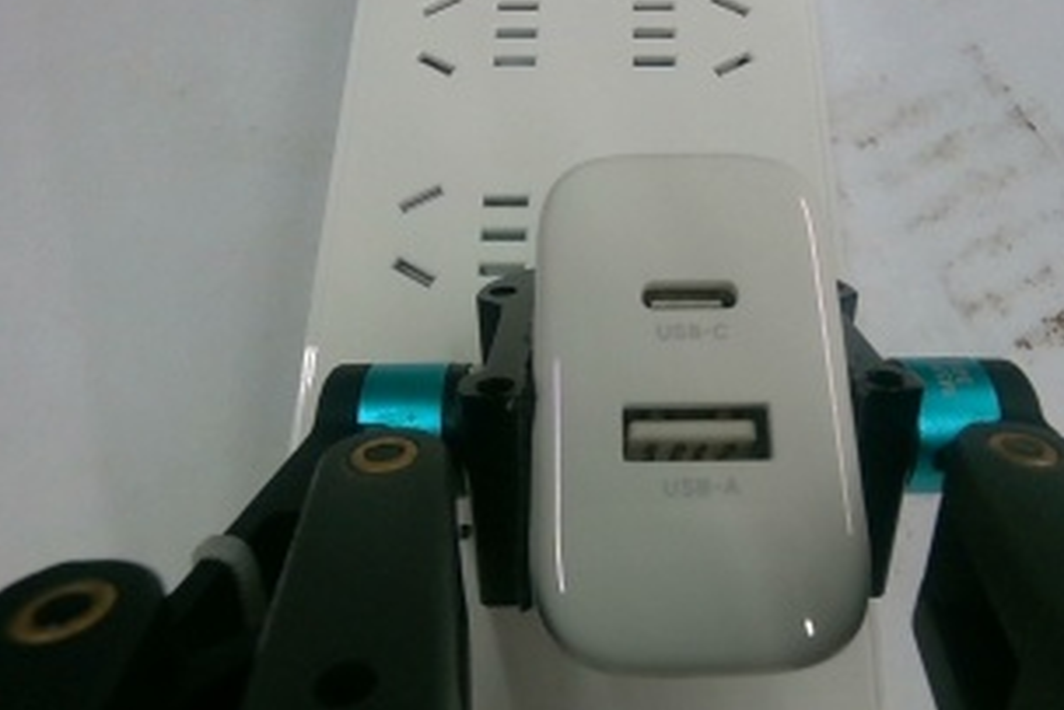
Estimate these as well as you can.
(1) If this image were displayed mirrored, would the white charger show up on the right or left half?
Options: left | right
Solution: left
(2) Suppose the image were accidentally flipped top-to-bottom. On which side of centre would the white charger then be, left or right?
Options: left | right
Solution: right
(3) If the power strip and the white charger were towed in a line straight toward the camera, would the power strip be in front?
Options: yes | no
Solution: no
